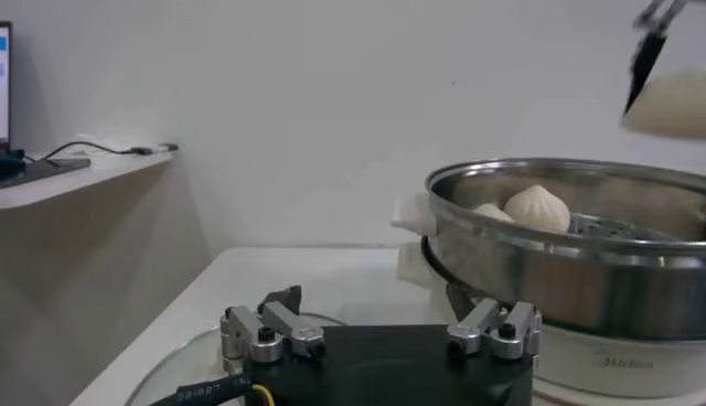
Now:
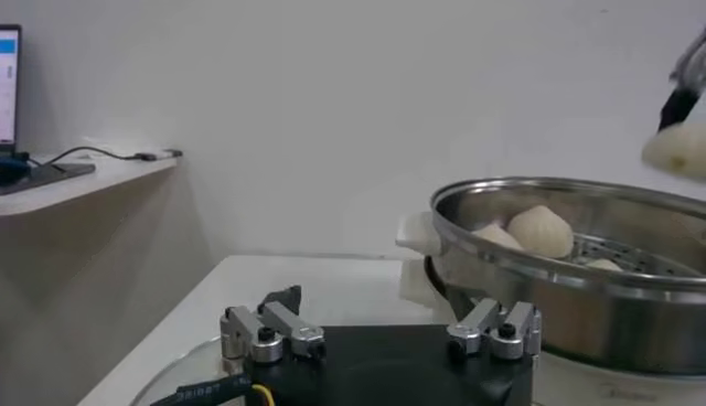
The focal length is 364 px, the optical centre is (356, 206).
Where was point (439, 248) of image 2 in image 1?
[435, 227]
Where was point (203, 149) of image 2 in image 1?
[198, 142]
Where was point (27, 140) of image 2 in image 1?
[21, 138]
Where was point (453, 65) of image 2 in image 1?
[447, 50]
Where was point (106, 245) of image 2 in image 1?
[104, 242]
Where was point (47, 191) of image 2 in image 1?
[43, 185]
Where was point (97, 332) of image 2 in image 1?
[99, 329]
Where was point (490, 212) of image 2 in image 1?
[486, 193]
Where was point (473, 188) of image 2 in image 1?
[469, 170]
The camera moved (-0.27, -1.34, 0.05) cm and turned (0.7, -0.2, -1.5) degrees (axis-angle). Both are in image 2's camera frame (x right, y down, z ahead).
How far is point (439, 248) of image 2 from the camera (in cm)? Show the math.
Match in image 1: (435, 227)
Lens distortion: small
Without the rotation = (435, 227) rotated by (-0.7, 0.2, 1.5) degrees = (436, 234)
Parallax in y = 234 - 248 = -14 px
Pixels from centre = 234 - 206 = 28 px
Depth = (focal length × move down - pixels from centre × move ahead) / parallax = (364 × (-1.34) - 28 × 0.05) / (-14) = (-487.76 - 1.4) / (-14) = -489.16 / (-14) = 34.9 cm
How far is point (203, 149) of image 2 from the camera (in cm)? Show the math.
Match in image 1: (198, 142)
Lens distortion: small
Without the rotation = (198, 142) rotated by (-0.7, 0.2, 1.5) degrees = (202, 143)
Parallax in y = 143 - 149 = -6 px, too small to triangulate
Depth by eye ≈ 72.6 cm
